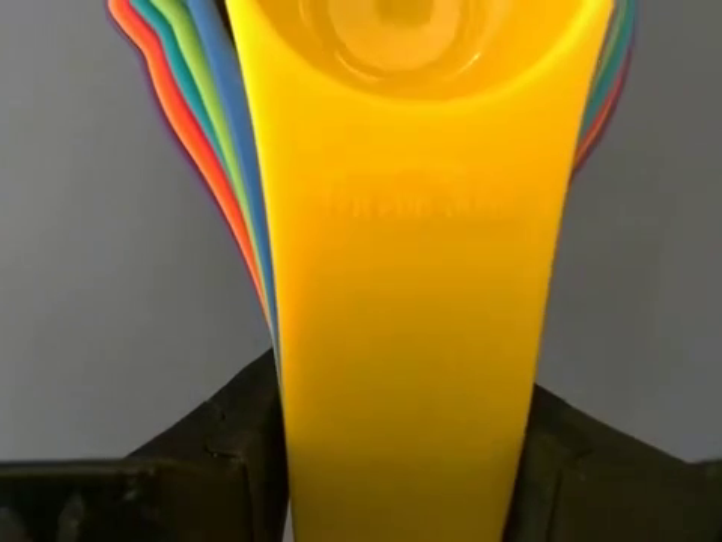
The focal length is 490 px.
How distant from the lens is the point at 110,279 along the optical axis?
0.502 ft

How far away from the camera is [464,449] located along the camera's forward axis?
0.071 m

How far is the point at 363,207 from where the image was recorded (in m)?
0.059

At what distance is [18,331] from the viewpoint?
0.519ft

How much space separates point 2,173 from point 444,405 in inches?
6.18

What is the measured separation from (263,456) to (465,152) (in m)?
0.048

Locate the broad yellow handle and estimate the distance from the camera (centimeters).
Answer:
(409, 301), 6.3 centimeters

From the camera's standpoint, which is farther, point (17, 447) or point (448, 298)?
point (17, 447)

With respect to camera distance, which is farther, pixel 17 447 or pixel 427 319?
pixel 17 447

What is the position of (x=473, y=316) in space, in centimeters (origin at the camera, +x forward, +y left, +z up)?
(6.5, -1.4, -0.6)

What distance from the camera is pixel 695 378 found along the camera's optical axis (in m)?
0.160

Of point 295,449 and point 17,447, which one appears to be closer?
point 295,449

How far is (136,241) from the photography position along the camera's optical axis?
0.492 ft

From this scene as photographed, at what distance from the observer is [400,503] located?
0.244 ft

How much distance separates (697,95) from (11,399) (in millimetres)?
238

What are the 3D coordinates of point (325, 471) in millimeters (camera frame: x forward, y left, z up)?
(72, 5, -30)

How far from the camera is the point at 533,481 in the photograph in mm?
68

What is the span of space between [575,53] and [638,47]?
0.341 feet
